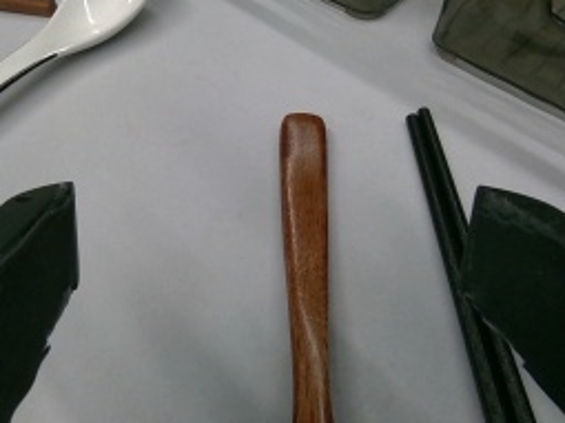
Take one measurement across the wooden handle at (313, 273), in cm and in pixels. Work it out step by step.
Physical span ≈ 1.2 cm
Endpoints: (288, 275), (330, 273)
Span in pixels = √((330 − 288)² + (275 − 273)²) = 42 px
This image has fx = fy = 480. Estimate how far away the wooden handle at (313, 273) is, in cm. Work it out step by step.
Depth = focal length × physical span / span in pixels = 480 × 1.2 / 42 = 13.7 cm
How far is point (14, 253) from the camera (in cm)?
6.7
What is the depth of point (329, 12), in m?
0.218
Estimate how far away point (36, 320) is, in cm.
7.4
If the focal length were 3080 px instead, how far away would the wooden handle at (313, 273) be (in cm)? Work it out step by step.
Depth = focal length × physical span / span in pixels = 3080 × 1.2 / 42 = 88.0 cm
